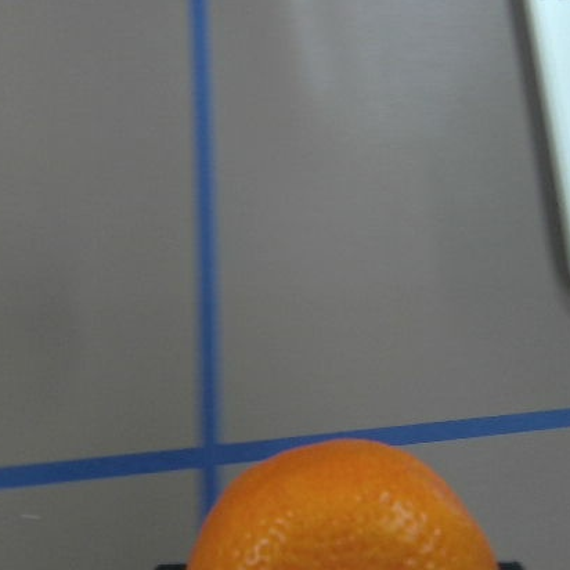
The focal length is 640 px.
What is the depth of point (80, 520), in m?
0.300
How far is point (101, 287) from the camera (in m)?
0.331
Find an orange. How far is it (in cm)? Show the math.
Location: (347, 504)
Endpoints: (216, 504), (462, 504)
Size in the image = 462 - 216 = 246 px
Real size ~ 5.7 cm
Distance from the camera = focal length * real size / size in the image = 640 * 5.7 / 246 = 14.8 cm
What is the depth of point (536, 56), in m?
0.418
